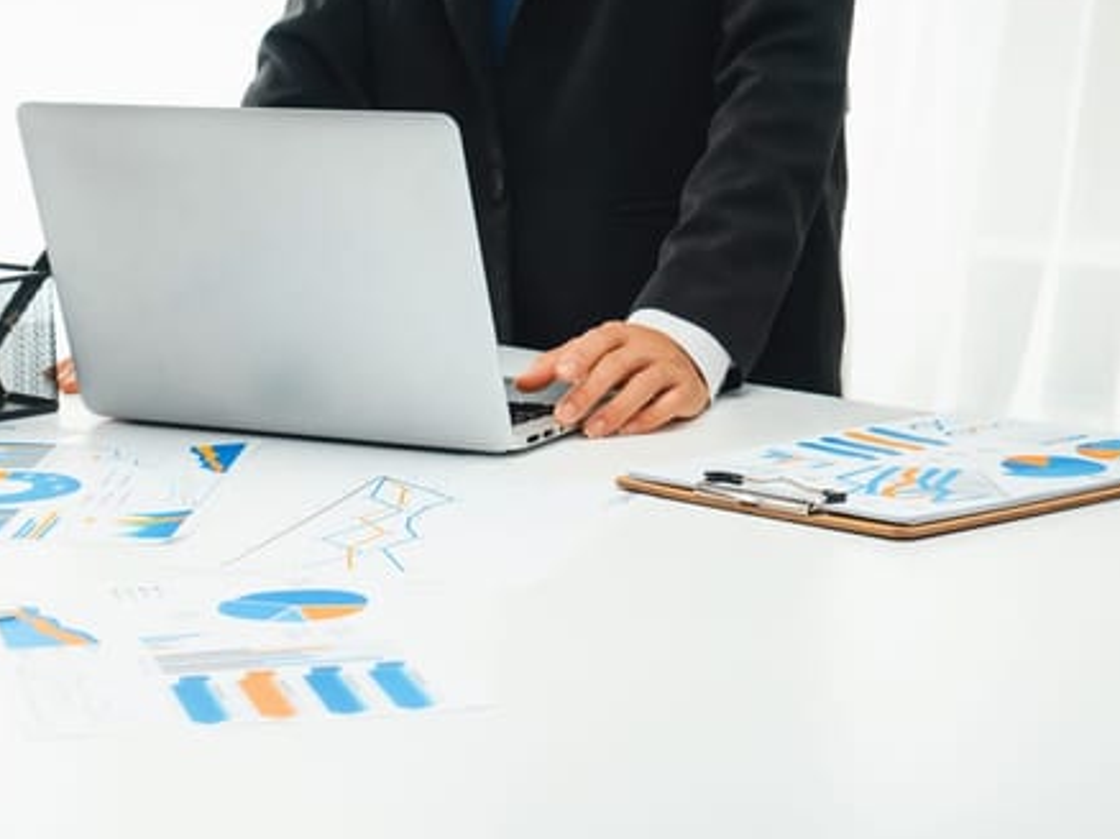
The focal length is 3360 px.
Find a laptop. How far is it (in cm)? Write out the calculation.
Pixel: (277, 272)
Edges: (31, 180), (558, 390)
Apparent size = √((558 - 31)² + (390 - 180)²) = 567 px
Physical size ≈ 32.9 cm
Distance = focal length × physical size / apparent size = 3360 × 32.9 / 567 = 195.0 cm
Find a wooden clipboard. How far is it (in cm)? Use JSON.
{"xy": [947, 523], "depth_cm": 173.0}
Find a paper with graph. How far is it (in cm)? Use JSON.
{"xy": [942, 469], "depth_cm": 184.6}
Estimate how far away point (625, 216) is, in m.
2.351
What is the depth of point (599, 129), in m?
2.331
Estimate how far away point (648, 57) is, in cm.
230.3
